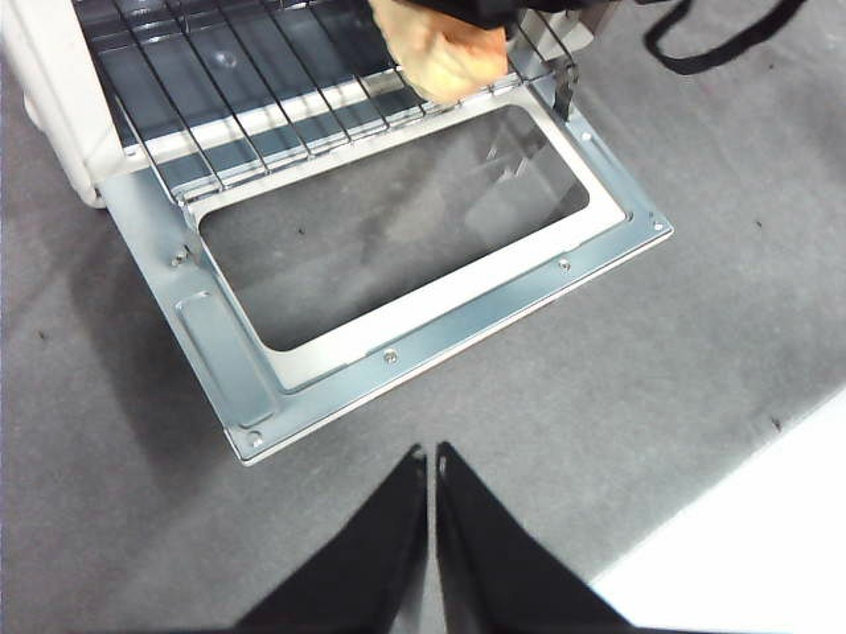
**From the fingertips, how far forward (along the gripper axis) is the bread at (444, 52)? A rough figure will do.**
8 in forward.

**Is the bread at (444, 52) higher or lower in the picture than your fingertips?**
Higher.

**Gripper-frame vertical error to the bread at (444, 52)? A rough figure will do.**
4 in up.

